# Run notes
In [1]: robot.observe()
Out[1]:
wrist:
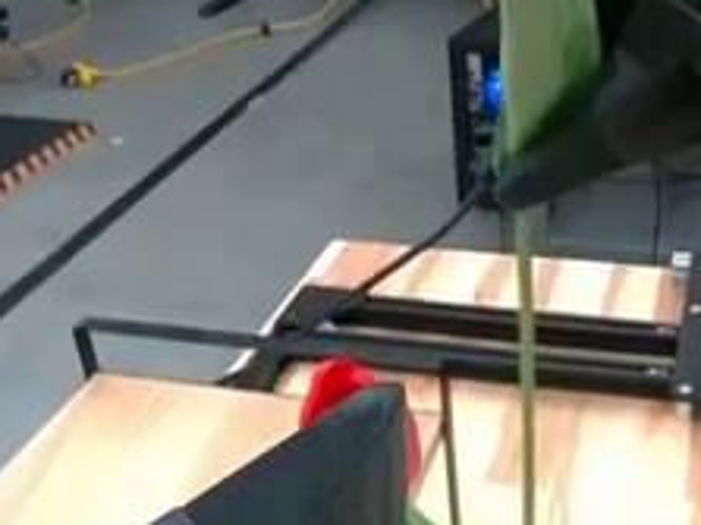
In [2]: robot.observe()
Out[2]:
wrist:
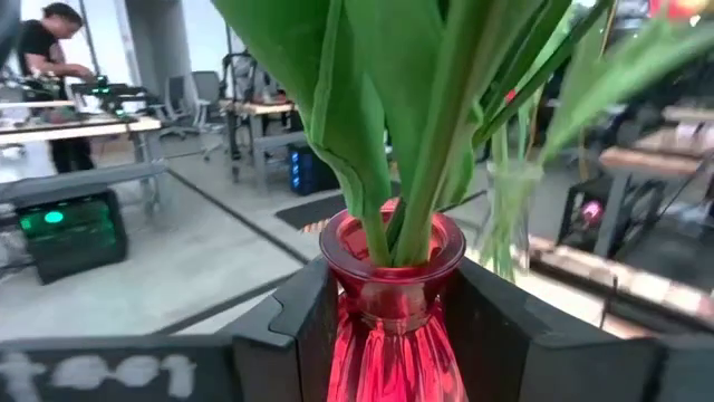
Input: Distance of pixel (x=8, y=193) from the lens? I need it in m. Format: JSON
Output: {"estimate_m": 2.01}
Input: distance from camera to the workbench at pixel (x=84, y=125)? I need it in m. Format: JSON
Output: {"estimate_m": 2.23}
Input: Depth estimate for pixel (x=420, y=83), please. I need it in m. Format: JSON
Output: {"estimate_m": 0.06}
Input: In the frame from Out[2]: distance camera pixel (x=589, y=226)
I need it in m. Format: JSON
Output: {"estimate_m": 2.26}
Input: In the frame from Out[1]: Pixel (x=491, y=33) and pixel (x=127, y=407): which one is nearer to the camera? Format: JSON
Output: {"estimate": "pixel (x=127, y=407)"}
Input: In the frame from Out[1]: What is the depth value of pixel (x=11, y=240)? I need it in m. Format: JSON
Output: {"estimate_m": 2.91}
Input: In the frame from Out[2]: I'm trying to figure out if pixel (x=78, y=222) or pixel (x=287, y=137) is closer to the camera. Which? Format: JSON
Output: {"estimate": "pixel (x=78, y=222)"}
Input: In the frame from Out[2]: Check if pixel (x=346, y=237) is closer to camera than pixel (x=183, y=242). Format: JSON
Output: {"estimate": true}
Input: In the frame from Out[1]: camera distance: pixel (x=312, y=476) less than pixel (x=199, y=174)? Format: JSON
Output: {"estimate": true}
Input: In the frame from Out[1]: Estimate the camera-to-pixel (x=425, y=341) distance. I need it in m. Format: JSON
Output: {"estimate_m": 0.81}
